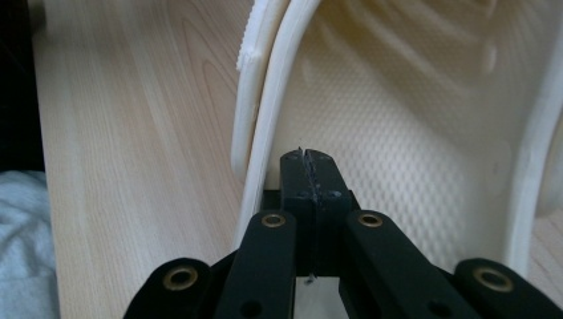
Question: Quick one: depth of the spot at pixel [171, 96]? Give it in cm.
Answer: 18.8 centimetres

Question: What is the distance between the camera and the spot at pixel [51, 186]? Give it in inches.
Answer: 7.2 inches

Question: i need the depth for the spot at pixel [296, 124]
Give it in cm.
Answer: 16.1 centimetres

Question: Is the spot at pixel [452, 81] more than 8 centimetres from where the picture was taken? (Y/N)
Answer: Y

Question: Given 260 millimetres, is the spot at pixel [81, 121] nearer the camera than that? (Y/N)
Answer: Y

